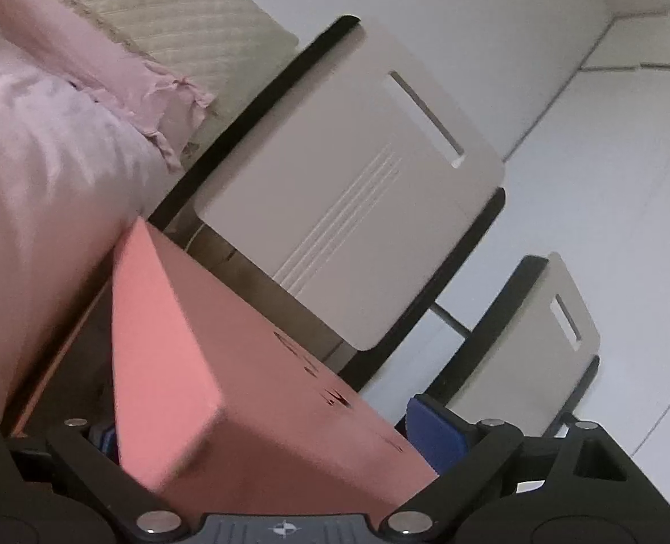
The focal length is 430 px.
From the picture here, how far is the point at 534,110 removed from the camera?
1.534 metres

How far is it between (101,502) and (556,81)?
1981mm

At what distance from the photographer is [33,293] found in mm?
152

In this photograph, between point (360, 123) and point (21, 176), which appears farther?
point (360, 123)

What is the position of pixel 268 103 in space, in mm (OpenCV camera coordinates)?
(-68, -183, 435)

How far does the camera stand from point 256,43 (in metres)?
1.074

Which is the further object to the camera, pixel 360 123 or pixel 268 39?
pixel 268 39

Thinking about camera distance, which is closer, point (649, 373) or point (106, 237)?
point (106, 237)

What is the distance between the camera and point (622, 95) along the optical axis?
1228 mm

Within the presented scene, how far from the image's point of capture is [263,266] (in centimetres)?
47.1

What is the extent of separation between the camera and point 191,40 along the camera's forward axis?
1.005 meters

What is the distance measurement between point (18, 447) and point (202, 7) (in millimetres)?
1242

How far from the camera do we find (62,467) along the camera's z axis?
70 millimetres

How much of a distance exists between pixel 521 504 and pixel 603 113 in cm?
165.7

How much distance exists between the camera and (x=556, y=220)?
114.3 centimetres

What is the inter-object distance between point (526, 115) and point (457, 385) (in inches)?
53.90

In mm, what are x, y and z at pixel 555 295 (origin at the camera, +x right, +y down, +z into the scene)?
(373, 34, 651)
